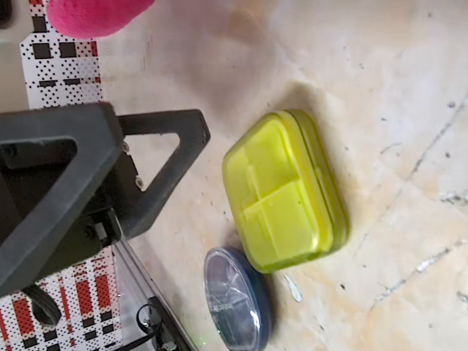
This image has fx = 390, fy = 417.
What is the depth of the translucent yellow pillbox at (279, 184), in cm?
18.0
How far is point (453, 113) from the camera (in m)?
0.13
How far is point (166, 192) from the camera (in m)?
0.20
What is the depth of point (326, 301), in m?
0.21
